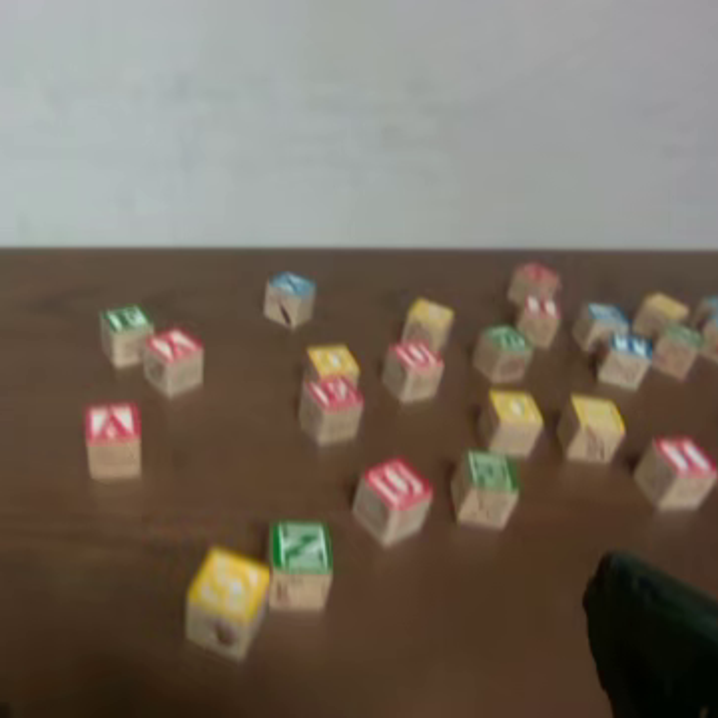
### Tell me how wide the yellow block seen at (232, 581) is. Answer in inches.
1.3

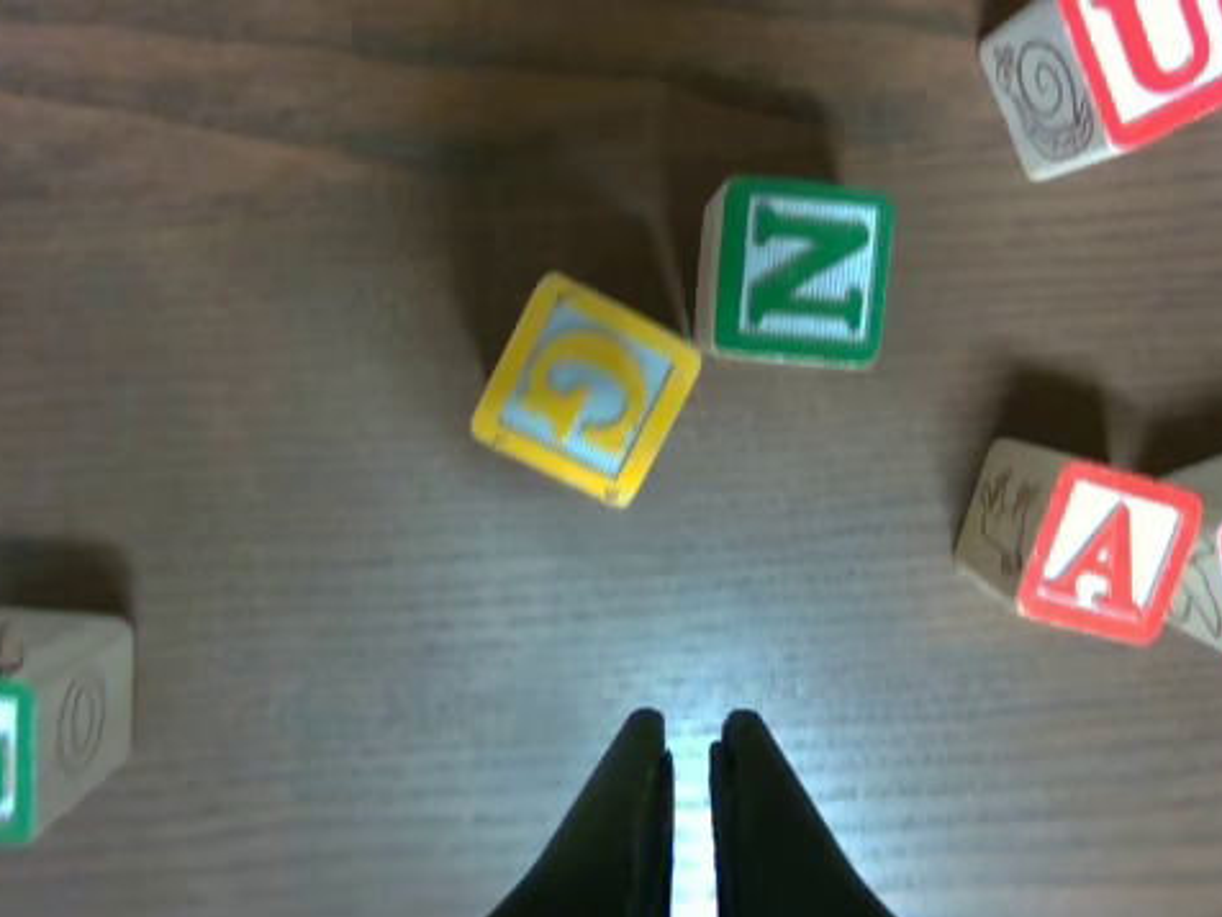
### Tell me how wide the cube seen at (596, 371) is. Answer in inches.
1.2

